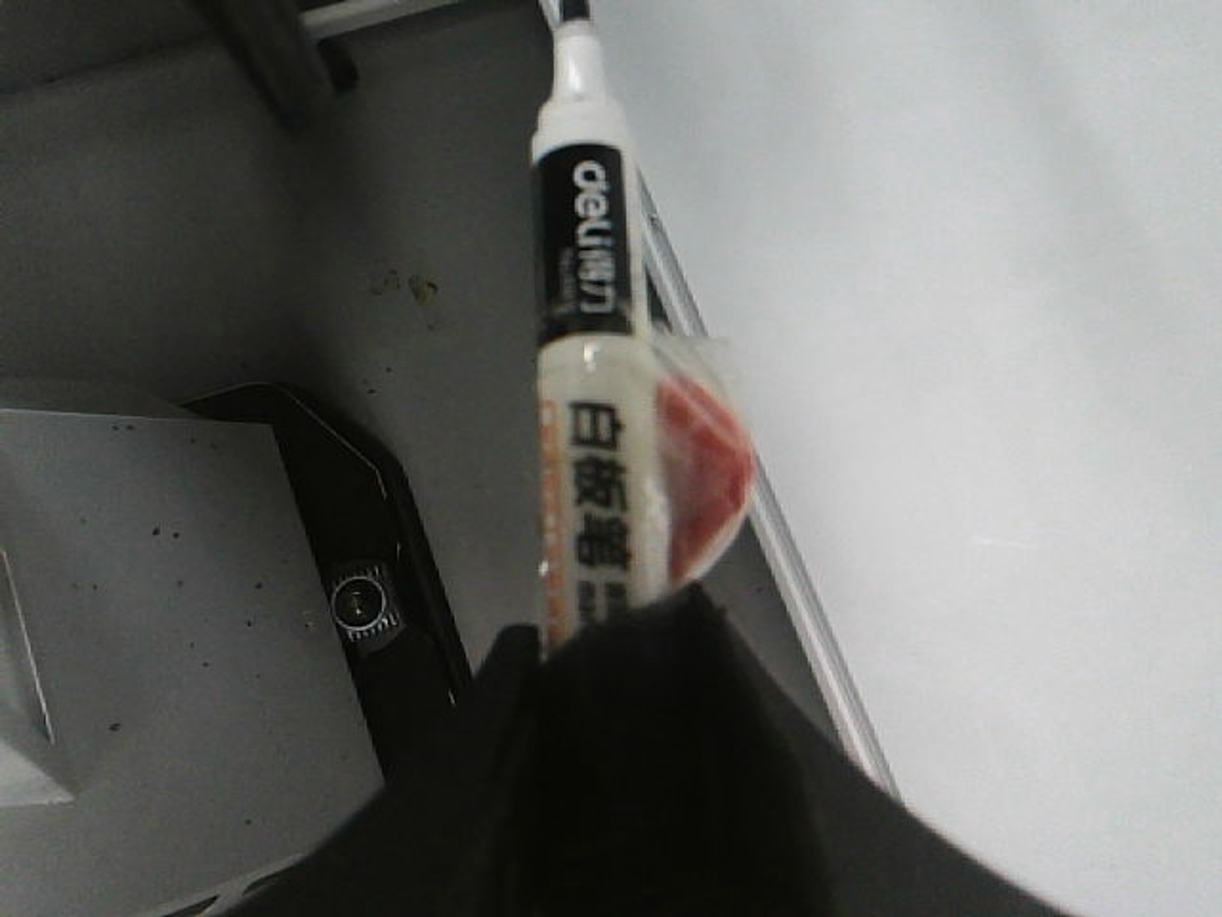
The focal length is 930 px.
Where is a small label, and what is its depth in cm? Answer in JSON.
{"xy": [579, 180], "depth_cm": 12.3}
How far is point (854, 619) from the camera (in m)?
0.377
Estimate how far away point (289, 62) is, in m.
0.256
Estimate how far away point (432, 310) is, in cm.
96.4
